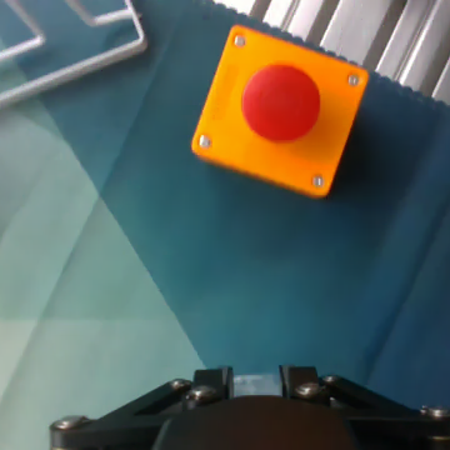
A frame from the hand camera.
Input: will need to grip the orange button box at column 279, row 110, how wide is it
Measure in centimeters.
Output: 7.6
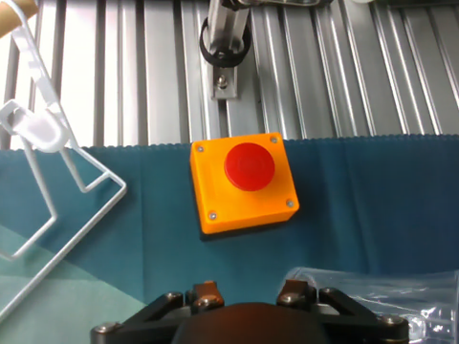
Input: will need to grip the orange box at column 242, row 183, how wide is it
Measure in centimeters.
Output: 8.0
